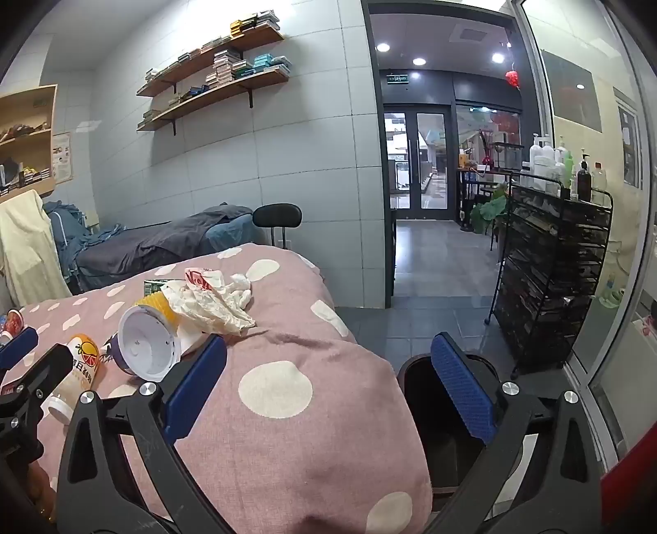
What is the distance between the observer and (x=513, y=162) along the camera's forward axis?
3.408m

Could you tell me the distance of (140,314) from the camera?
0.773 feet

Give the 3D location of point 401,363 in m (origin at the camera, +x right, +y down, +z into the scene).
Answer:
(0.351, 0.478, 1.141)

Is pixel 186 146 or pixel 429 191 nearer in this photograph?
pixel 186 146

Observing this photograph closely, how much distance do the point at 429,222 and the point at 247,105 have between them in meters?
3.703

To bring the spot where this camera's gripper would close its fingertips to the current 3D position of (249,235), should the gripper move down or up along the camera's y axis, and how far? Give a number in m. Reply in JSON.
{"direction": "up", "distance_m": 0.205}

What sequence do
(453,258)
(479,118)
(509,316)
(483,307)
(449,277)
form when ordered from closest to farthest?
1. (509,316)
2. (483,307)
3. (449,277)
4. (453,258)
5. (479,118)

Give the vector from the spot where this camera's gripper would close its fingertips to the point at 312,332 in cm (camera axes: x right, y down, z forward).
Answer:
(-2.3, 4.4, 17.4)

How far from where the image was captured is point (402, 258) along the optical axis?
2761 millimetres

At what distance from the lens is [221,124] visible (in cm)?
136.5

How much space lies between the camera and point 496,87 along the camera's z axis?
2.956 m

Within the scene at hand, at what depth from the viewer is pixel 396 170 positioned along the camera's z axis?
4.188 meters

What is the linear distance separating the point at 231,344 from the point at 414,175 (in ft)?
14.809

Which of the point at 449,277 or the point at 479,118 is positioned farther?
the point at 479,118

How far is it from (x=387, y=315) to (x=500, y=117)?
4421 mm

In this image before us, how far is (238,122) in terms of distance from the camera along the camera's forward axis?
1340 millimetres

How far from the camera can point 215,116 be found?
135.0cm

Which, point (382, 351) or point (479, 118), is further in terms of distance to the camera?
point (479, 118)

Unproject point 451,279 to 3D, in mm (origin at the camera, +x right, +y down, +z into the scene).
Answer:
(1136, 128, 2178)

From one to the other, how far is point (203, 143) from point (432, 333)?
6.269 ft

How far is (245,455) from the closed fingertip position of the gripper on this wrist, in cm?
12.9

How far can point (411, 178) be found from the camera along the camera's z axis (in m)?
4.189

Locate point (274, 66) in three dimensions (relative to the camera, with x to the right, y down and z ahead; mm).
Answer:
(-295, -1064, 1011)

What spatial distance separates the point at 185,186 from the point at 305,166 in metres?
0.963

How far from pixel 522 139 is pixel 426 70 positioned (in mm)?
2137

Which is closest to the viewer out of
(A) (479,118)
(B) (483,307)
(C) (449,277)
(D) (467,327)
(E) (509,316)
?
(E) (509,316)

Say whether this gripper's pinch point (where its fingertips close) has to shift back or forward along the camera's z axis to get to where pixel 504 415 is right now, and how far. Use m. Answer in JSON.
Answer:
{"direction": "back", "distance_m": 0.075}
